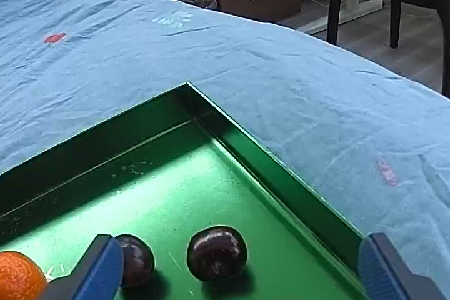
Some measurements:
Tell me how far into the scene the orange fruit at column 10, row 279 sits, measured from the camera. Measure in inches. 6.2 in.
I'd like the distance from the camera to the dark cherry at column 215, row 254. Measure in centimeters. 17.5 cm.
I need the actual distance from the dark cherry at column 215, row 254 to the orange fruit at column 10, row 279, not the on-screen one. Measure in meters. 0.106 m.
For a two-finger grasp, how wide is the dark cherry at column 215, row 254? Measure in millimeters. 29 mm.
